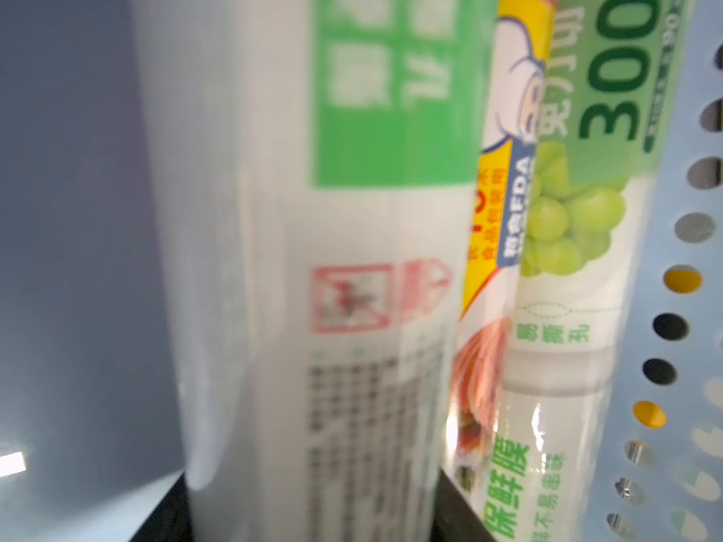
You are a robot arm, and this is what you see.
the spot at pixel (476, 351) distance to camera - 0.10 meters.
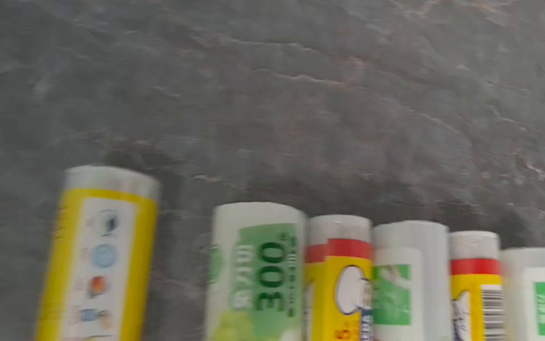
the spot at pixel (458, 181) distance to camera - 0.27 meters.
